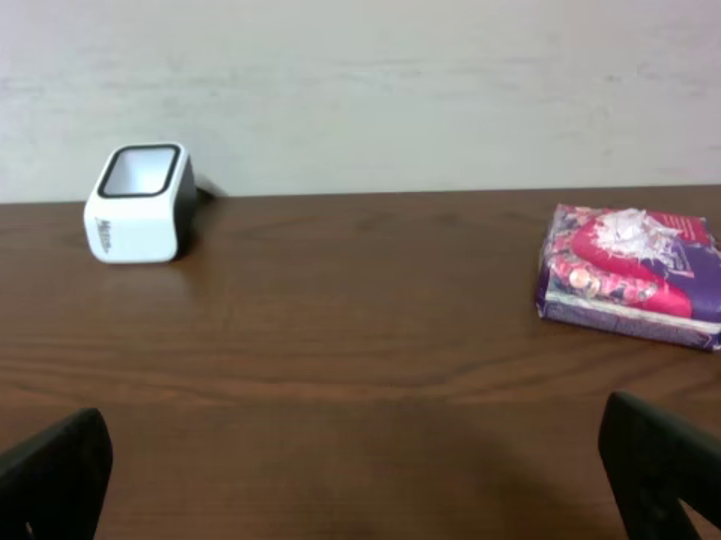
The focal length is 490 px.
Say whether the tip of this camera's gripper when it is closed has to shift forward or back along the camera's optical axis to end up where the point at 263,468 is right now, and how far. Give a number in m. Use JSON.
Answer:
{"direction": "forward", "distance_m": 0.183}

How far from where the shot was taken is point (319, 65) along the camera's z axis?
52.2 cm

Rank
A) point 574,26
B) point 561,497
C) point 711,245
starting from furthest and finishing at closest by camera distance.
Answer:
1. point 574,26
2. point 711,245
3. point 561,497

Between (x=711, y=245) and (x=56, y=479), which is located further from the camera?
(x=711, y=245)

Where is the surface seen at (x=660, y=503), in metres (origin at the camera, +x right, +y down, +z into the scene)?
(0.051, 0.040, 0.084)

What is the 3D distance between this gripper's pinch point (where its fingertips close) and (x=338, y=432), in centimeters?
21.5

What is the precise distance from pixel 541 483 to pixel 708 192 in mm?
500

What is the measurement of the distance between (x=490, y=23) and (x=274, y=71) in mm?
232

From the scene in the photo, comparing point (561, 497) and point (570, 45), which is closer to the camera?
point (561, 497)

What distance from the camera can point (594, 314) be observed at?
1.188ft

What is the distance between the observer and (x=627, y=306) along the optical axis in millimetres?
349

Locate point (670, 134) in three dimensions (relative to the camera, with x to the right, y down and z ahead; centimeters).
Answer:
(35.8, -15.7, 57.1)

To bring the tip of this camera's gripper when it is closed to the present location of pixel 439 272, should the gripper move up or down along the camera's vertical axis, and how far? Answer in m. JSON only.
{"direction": "up", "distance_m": 0.032}

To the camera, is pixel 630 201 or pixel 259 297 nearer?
pixel 259 297

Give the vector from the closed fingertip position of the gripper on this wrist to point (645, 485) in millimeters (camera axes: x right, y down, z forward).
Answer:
(52, 3, -10)

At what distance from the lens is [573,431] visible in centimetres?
29.7

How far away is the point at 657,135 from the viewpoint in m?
0.572

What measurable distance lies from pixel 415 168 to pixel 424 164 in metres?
0.012

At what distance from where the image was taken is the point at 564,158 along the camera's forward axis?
585 millimetres

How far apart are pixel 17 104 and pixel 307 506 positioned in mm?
565

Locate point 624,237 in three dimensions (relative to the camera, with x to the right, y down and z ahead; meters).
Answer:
(0.202, -0.025, 0.379)

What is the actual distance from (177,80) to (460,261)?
0.365 meters

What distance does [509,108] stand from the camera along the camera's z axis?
0.551 m

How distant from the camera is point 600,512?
25.3 centimetres

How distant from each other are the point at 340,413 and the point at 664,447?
0.249 m

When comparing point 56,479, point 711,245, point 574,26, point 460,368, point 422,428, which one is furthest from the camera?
point 574,26

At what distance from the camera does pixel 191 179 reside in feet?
1.695
